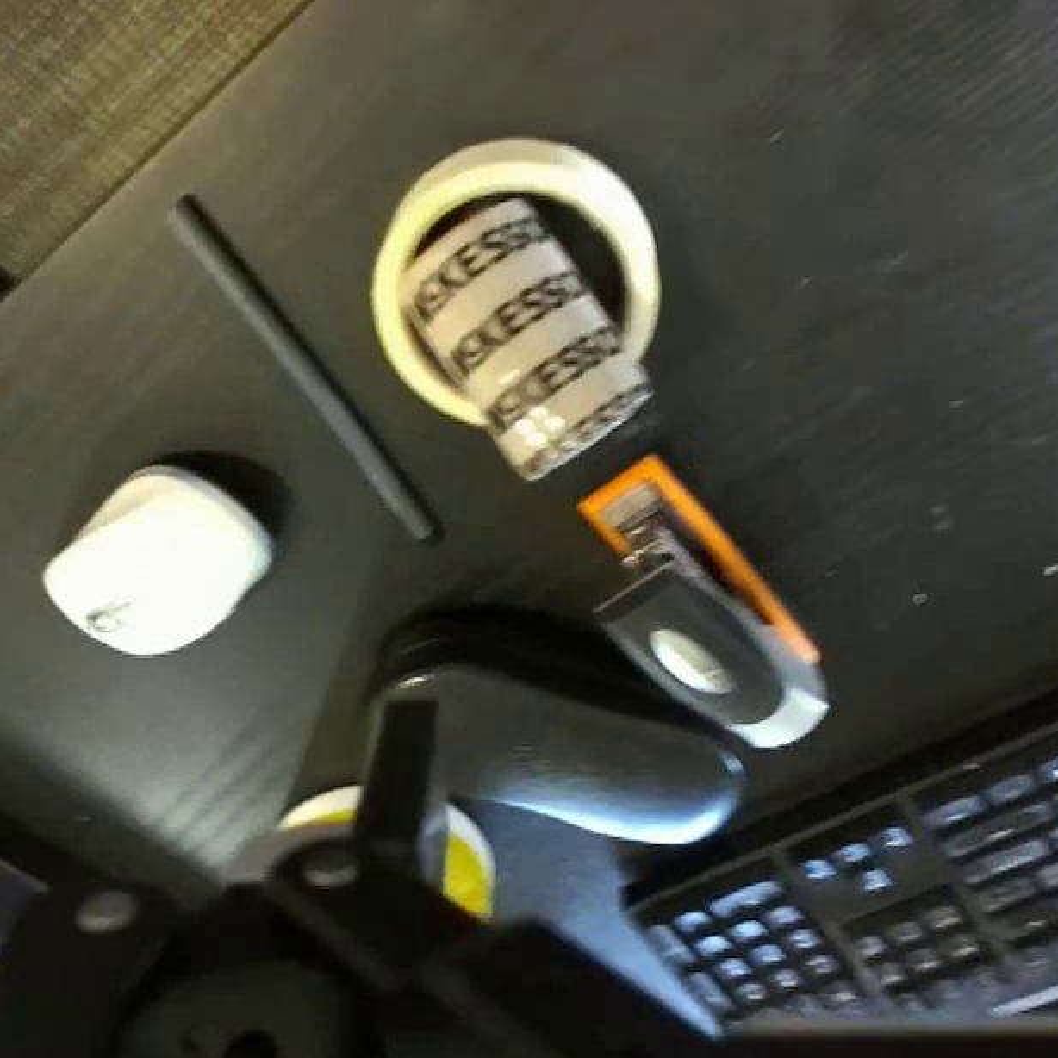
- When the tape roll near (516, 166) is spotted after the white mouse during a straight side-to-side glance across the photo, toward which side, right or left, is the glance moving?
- right
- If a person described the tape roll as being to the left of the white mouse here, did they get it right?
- no
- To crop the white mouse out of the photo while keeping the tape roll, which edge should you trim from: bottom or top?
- bottom
